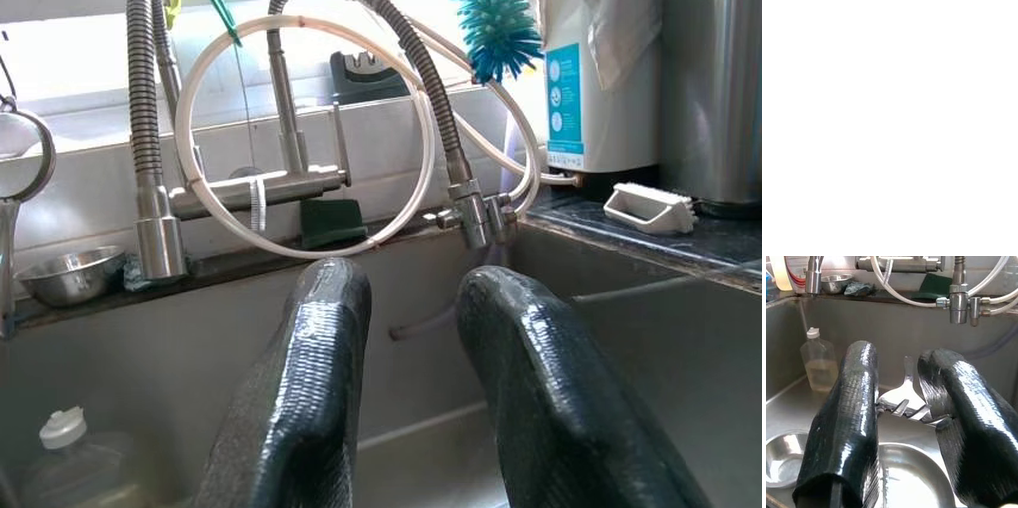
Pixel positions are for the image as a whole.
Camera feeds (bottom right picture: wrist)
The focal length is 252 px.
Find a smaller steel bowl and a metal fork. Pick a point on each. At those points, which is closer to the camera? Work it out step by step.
Smaller steel bowl: pixel (780, 463), depth ≈ 46.1 cm
Metal fork: pixel (906, 403), depth ≈ 8.9 cm
Depths: 8.9 < 46.1
Answer: metal fork
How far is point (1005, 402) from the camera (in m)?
0.064
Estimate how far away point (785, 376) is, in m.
0.657
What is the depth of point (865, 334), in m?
0.596
